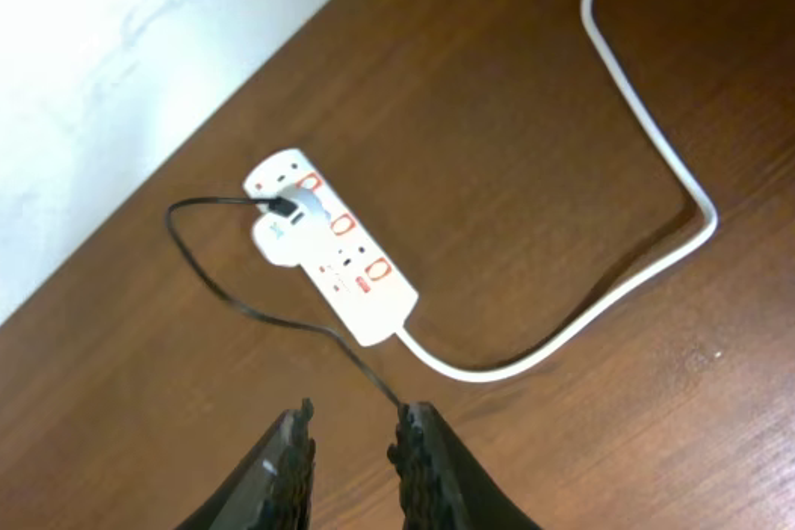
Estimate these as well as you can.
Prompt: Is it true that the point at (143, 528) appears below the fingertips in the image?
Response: yes

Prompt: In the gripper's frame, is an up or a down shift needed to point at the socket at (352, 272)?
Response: down

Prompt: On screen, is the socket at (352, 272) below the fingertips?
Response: no

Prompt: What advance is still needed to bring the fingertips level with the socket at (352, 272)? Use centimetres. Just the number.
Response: 32.1

